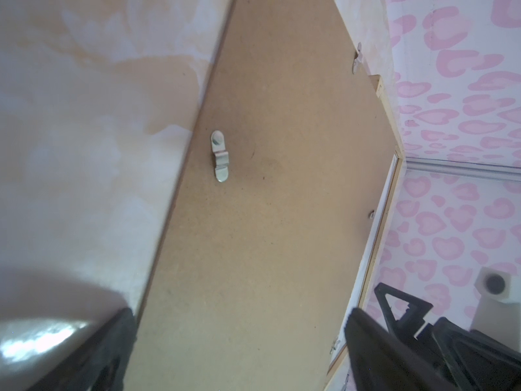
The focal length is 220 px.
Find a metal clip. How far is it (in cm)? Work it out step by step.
Location: (219, 156)
Edge pixels: (217, 130), (224, 181)
Size in pixels = sqrt((224 - 217)**2 + (181 - 130)**2) = 51 px
True size ~ 2.5 cm
Distance from the camera = focal length * true size / size in pixels = 220 * 2.5 / 51 = 10.8 cm
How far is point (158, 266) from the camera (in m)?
0.100
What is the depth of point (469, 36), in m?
0.302
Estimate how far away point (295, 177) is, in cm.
17.0
